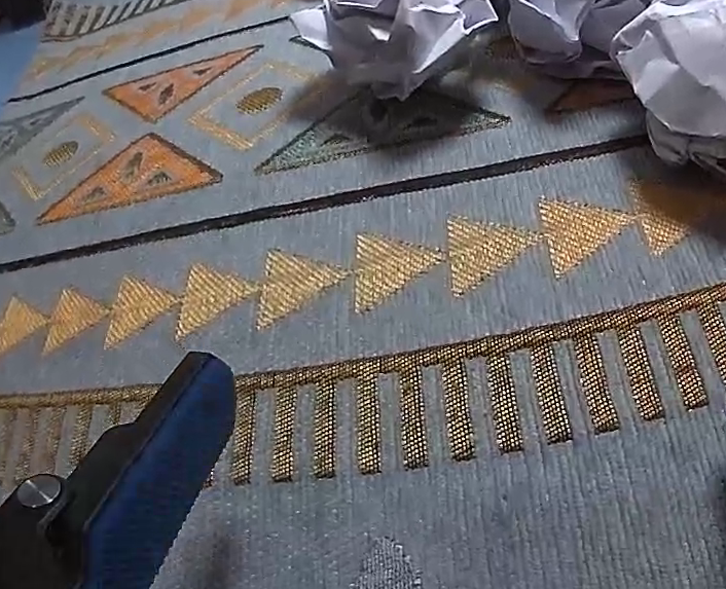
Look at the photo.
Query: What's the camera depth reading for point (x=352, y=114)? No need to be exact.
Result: 9 in
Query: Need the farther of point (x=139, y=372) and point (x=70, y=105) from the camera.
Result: point (x=70, y=105)
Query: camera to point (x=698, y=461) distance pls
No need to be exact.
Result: 5 in
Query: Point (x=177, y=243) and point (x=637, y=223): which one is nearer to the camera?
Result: point (x=637, y=223)
